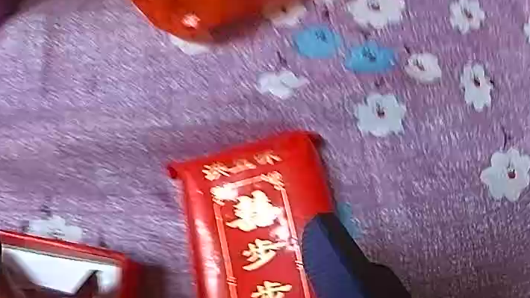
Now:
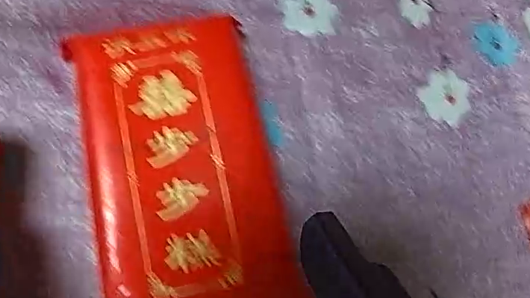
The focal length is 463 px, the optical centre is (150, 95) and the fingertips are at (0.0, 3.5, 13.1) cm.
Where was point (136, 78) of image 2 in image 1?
[232, 198]
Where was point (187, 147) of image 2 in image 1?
[275, 253]
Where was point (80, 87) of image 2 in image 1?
[185, 202]
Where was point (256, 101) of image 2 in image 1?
[335, 205]
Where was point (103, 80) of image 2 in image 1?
[204, 197]
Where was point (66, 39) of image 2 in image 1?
[171, 163]
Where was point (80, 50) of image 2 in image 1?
[184, 173]
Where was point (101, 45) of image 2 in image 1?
[201, 170]
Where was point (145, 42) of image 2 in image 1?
[238, 165]
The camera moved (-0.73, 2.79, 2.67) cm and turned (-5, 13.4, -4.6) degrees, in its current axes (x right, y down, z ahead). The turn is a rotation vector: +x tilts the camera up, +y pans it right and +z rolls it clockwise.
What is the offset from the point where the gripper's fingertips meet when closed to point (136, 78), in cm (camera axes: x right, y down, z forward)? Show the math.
Match in image 1: (232, 198)
Lens distortion: small
Without the rotation = (232, 198) rotated by (5, -13.4, 4.6) degrees = (116, 157)
Shift in y = 157 - 78 = 79 px
Pixels from centre = 157 - 95 = 62 px
Depth = (focal length * move down - pixels from centre * move ahead) / shift = (463 * 2.79 - 62 * 2.67) / 79 = (1291.77 - 165.54) / 79 = 1126.23 / 79 = 14.3 cm
Right of the camera = (x - centre x) * depth / focal length = (136 - 150) * 14.3 / 463 = -0.4 cm
Down from the camera = (y - centre y) * depth / focal length = (78 - 95) * 14.3 / 463 = -0.5 cm
From the fingertips = (right, down, depth) - fingertips = (-0.4, -0.5, 14.3) - (0.0, 3.5, 13.1) = (-0.4, -4.0, 1.2) cm
Between the fingers? no
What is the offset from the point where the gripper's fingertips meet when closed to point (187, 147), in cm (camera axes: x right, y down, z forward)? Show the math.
Match in image 1: (275, 253)
Lens distortion: too large to triangulate
Estimated depth ~ 13.0 cm
Right of the camera = (x - centre x) * depth / focal length = (187 - 150) * 13.0 / 463 = 1.0 cm
Down from the camera = (y - centre y) * depth / focal length = (147 - 95) * 13.0 / 463 = 1.5 cm
From the fingertips = (right, down, depth) - fingertips = (1.0, 1.5, 13.0) - (0.0, 3.5, 13.1) = (1.0, -2.0, -0.1) cm
Between the fingers? no
